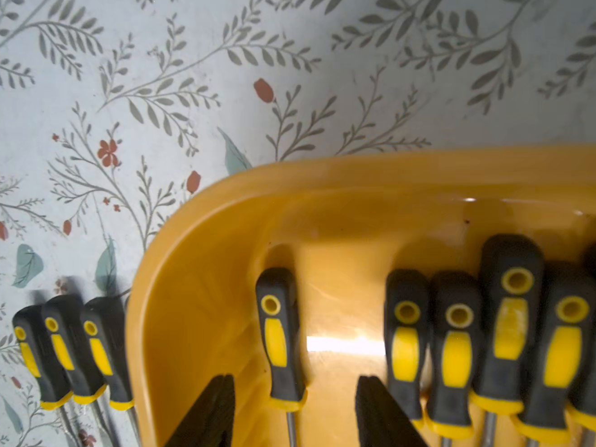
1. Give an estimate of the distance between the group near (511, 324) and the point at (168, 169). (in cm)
roughly 15.0 cm
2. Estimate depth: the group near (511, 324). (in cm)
roughly 10.2 cm
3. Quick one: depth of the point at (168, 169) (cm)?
roughly 14.3 cm
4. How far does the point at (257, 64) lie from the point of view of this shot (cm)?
roughly 12.2 cm
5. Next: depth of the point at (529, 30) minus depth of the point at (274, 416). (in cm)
roughly -5.7 cm
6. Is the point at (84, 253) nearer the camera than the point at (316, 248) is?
no
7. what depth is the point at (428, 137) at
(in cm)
roughly 11.1 cm
